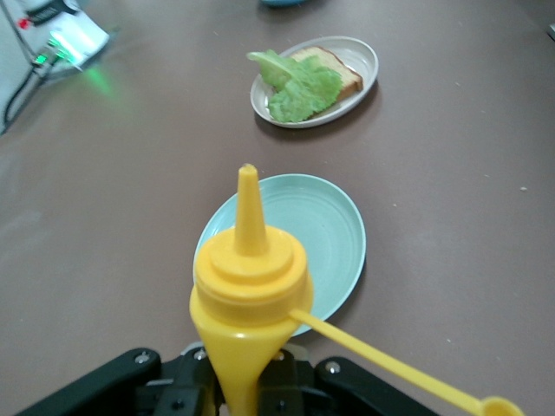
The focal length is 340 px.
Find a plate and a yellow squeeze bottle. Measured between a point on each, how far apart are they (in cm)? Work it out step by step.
Plate: pixel (305, 205), depth ≈ 40.4 cm
Yellow squeeze bottle: pixel (253, 279), depth ≈ 11.0 cm
Difference in the image plane ≈ 4.8 cm
Depth difference = 40.4 − 11.0 = 29.4 cm
Total distance = √(difference in the image plane² + depth difference²) = √(4.8² + 29.4²) = 29.8 cm
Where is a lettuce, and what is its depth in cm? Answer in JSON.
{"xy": [307, 87], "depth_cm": 47.9}
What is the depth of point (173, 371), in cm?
10.9
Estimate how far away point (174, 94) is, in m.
0.674
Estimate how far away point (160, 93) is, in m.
0.695
